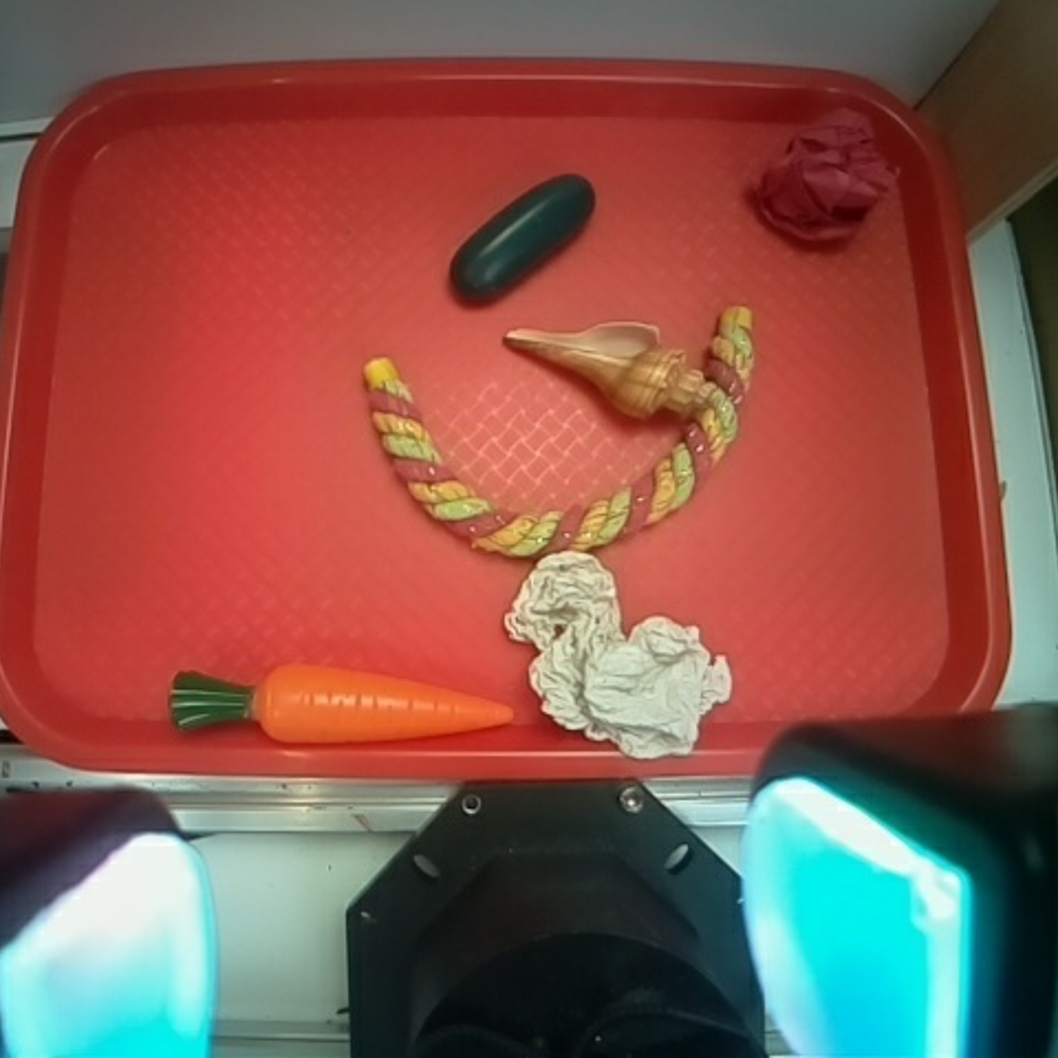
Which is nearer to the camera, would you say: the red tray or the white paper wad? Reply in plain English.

Going with the white paper wad.

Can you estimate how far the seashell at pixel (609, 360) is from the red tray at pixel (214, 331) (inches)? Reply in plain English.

The distance is about 6.6 inches.

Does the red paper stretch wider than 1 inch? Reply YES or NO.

YES.

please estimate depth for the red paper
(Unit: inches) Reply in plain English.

Looks like 11.1 inches.

